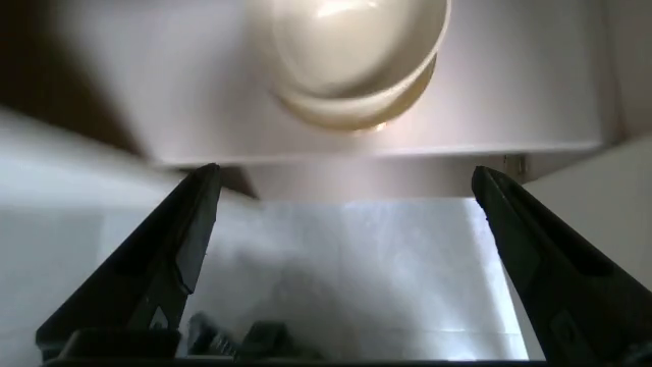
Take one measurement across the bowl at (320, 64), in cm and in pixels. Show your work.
True span ≈ 13.0 cm
Opposite edges: (259, 64), (431, 64)
Span in the image = 431 − 259 = 172 px
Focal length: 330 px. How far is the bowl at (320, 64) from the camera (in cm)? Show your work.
Distance from the camera = focal length × true span / span in the image = 330 × 13.0 / 172 = 24.9 cm
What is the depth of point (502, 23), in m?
0.26
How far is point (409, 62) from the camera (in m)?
0.24
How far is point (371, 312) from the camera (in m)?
0.65
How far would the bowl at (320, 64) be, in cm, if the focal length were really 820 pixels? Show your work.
Distance from the camera = focal length × true span / span in the image = 820 × 13.0 / 172 = 62.0 cm
